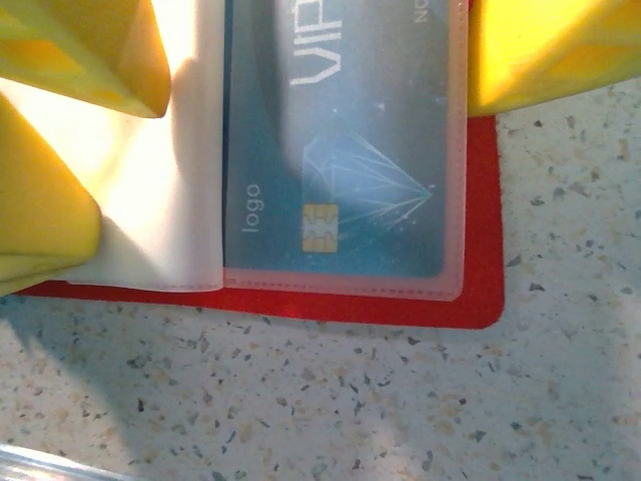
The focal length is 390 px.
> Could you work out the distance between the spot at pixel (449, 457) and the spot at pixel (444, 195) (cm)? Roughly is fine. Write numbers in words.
six centimetres
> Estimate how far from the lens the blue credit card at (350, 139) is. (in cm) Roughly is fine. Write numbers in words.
nine centimetres
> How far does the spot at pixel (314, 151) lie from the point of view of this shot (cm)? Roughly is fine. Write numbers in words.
nine centimetres
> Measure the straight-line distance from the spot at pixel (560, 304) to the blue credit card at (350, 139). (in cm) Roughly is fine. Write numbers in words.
six centimetres
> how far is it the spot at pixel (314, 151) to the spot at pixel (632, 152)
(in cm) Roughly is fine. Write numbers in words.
seven centimetres
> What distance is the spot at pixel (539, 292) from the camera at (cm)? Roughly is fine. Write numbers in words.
nine centimetres
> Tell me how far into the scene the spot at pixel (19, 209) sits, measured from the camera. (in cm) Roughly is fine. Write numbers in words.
seven centimetres
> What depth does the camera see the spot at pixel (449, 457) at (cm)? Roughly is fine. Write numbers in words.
nine centimetres
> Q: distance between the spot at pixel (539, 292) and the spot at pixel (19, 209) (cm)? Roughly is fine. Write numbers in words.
eleven centimetres
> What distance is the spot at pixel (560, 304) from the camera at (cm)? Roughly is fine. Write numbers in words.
nine centimetres
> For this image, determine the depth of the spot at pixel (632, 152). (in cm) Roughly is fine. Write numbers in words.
nine centimetres
